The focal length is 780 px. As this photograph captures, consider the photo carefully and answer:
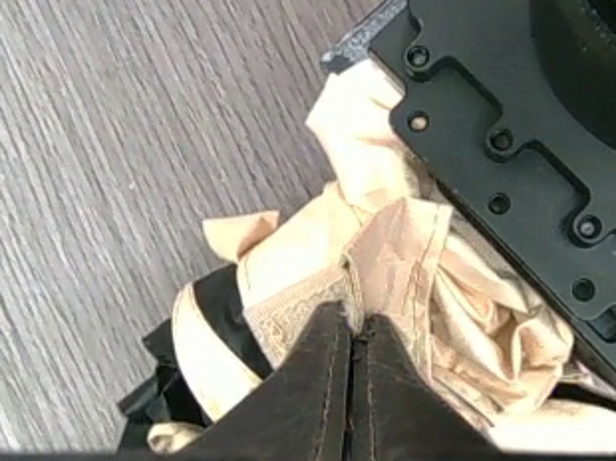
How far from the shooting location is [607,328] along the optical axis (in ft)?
0.430

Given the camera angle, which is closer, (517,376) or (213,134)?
(517,376)

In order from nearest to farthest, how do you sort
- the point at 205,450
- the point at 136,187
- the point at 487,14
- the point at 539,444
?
the point at 205,450
the point at 487,14
the point at 539,444
the point at 136,187

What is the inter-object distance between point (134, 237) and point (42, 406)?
50mm

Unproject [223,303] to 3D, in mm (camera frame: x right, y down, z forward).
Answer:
(-17, 15, 161)

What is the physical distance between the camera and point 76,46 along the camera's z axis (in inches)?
8.81

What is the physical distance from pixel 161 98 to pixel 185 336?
0.089 m

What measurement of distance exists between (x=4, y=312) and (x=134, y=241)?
0.038 meters

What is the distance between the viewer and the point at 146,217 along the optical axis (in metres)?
0.218

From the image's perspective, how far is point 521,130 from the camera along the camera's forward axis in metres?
0.125

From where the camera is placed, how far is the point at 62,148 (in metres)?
0.219

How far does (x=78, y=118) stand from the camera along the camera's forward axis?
221 millimetres

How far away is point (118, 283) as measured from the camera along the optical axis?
214mm

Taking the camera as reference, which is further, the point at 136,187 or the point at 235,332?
the point at 136,187

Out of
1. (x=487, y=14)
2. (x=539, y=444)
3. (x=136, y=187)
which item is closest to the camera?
(x=487, y=14)

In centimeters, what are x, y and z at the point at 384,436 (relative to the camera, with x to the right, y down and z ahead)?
(0.8, 2.3, 8.5)

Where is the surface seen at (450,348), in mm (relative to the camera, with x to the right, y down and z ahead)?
(27, 23, 147)

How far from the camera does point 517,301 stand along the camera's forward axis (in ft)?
0.460

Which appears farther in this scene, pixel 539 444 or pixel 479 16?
pixel 539 444

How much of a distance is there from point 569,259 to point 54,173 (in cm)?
14.6

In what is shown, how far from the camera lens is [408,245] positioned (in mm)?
137

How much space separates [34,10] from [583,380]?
0.577 feet
